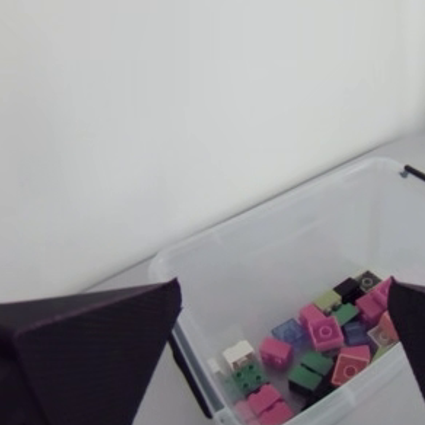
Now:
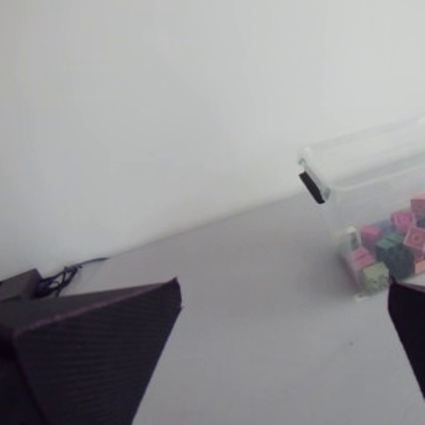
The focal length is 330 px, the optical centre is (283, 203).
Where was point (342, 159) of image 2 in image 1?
[224, 258]
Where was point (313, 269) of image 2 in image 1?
hidden
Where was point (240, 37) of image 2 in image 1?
[64, 31]
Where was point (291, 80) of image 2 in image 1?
[139, 94]
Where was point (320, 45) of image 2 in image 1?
[186, 38]
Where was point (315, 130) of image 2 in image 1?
[175, 163]
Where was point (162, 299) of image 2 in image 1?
on the gripper
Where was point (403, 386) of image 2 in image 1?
out of view
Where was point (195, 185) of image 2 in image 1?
[22, 258]
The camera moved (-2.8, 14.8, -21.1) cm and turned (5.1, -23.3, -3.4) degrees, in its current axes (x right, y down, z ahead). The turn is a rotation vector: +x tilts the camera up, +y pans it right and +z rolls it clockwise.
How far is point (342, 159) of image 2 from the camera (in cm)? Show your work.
In image 1: (224, 258)
Lens distortion: small
Corrected for the turn = (224, 258) rotated by (-5.1, 23.3, 3.4) degrees = (356, 290)
Shift in y = 290 - 159 = 131 px
Pixels from centre = 290 - 203 = 87 px
Depth = (focal length * move down - pixels from centre * move ahead) / shift = (330 * 14.8 - 87 * (-21.1)) / 131 = (4884 - (-1835.7)) / 131 = 6719.7 / 131 = 51.3 cm
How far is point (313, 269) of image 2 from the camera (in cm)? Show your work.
In image 1: hidden, so can't triangulate
Depth ~ 51.7 cm
